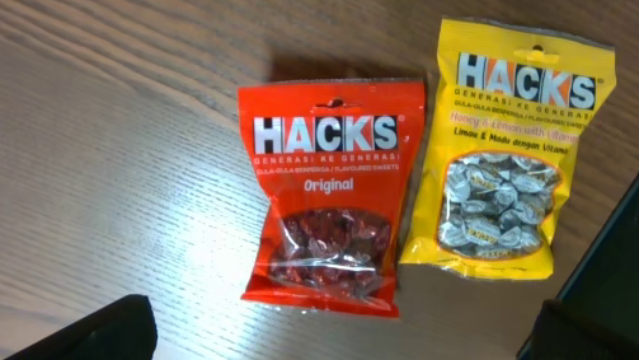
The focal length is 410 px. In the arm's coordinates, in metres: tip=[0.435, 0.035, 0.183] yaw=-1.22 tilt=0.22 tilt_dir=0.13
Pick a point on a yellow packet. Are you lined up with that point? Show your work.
Yellow packet: at (525, 88)
Going straight down, the gripper lands at: (326, 162)
Gap right in the picture ≈ 0.123 m
Gap up in the picture ≈ 0.045 m
Picture right, in the arm's axes = (cos(yaw), sin(yaw)) = (cos(-1.22), sin(-1.22)) = (0.344, -0.939)
Picture up, in the arm's axes = (-sin(yaw), cos(yaw)) = (0.939, 0.344)
Move = gap right · picture right + gap up · picture up = 0.123 · (0.344, -0.939) + 0.045 · (0.939, 0.344) = (0.085, -0.100) m
New position = tip + move = (0.435, 0.035) + (0.085, -0.100) = (0.520, -0.065) m
Distance to move = √(0.085² + (-0.100)²) = 0.131 m
Lined up (within 0.02 m)? 0.131 ≥ 0.02, so no
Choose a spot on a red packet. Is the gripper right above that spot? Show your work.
Red packet: at (330, 132)
Going straight down, the gripper lands at: (326, 162)
Gap right in the picture ≈ 0.002 m
Gap up in the picture ≈ 0.018 m
Picture right, in the arm's axes = (cos(yaw), sin(yaw)) = (cos(-1.22), sin(-1.22)) = (0.344, -0.939)
Picture up, in the arm's axes = (-sin(yaw), cos(yaw)) = (0.939, 0.344)
Move = gap right · picture right + gap up · picture up = 0.002 · (0.344, -0.939) + 0.018 · (0.939, 0.344) = (0.018, 0.004) m
New position = tip + move = (0.435, 0.035) + (0.018, 0.004) = (0.453, 0.039) m
Distance to move = √(0.018² + 0.004²) = 0.018 m
Lined up (within 0.02 m)? 0.018 < 0.02, so yes
